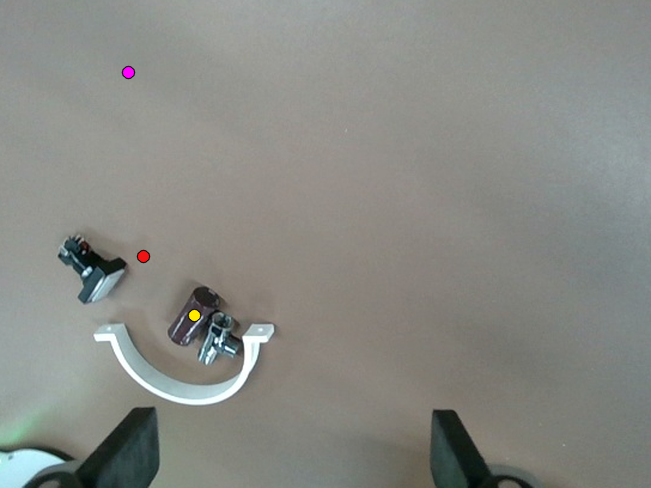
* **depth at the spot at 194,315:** 0.454m
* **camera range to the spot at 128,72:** 0.402m
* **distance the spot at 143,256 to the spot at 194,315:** 0.082m
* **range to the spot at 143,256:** 0.468m
